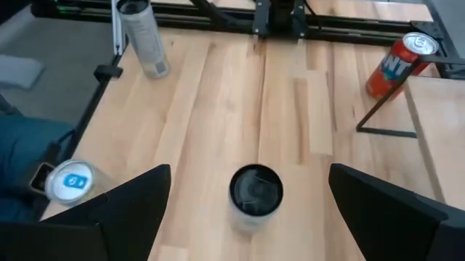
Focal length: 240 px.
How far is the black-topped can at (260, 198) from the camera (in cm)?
23.5
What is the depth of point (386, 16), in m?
0.620
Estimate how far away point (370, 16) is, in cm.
62.1
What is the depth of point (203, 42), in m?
0.573
